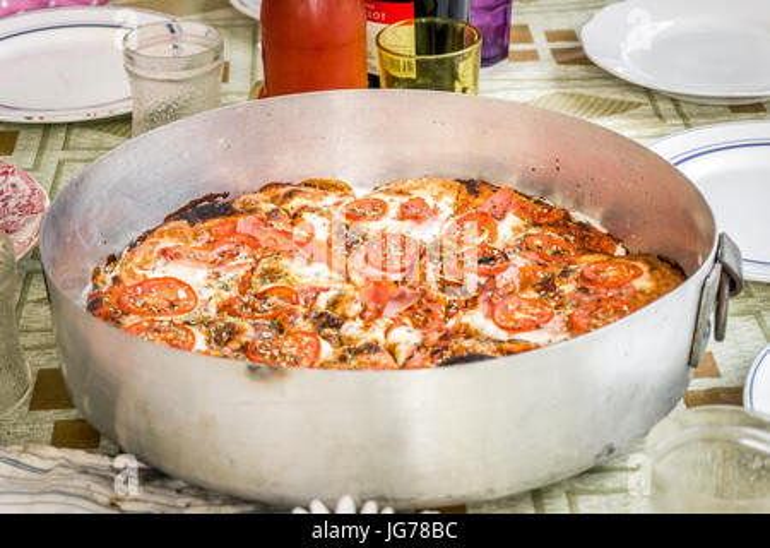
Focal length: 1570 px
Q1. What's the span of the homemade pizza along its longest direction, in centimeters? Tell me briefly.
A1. 38.9 cm or so.

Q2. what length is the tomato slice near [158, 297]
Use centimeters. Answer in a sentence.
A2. It measures roughly 5.1 cm.

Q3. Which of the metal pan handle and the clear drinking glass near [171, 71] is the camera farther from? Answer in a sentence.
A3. The clear drinking glass is further.

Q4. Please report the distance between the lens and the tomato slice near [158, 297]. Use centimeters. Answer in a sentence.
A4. I'd estimate 101.9 cm.

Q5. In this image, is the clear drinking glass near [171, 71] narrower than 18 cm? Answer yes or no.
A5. Yes

